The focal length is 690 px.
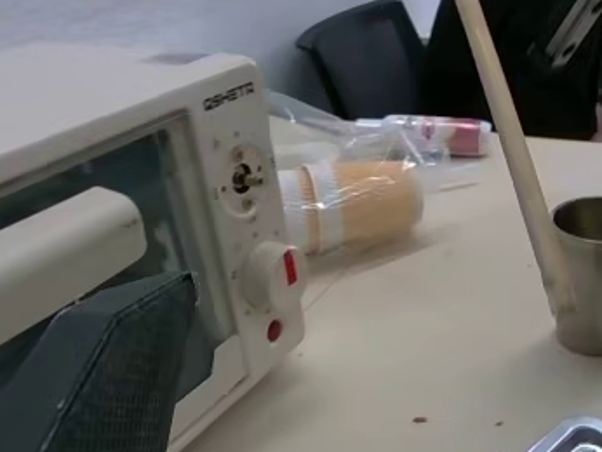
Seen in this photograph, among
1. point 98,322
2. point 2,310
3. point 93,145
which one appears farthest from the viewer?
point 93,145

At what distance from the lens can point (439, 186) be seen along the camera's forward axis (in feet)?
2.087

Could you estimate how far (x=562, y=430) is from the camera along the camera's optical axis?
328 millimetres

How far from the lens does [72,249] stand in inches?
8.81

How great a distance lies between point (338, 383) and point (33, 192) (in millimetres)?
214

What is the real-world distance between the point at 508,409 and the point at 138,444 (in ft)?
1.042

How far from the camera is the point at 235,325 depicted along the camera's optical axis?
35.7 cm

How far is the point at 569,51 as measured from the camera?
253mm

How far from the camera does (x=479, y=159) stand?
0.682 m

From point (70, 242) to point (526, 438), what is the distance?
9.49 inches

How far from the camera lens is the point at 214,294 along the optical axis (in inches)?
13.44

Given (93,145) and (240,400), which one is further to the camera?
(240,400)

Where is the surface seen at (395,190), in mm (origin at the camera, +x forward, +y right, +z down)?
(511, 71, -26)

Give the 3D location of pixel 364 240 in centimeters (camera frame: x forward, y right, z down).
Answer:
(51.6, 4.8, 1.1)

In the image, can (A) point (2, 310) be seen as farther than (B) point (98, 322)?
Yes

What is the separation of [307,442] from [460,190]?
34.2 cm

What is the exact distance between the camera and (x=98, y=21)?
763mm

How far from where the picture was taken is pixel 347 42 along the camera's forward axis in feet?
3.346

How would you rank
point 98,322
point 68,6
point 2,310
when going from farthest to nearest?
point 68,6
point 2,310
point 98,322

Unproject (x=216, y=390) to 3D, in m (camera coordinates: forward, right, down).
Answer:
(0.350, -0.042, 0.083)

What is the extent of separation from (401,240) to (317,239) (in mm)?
81

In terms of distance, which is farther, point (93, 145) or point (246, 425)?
point (246, 425)

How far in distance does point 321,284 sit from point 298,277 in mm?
148
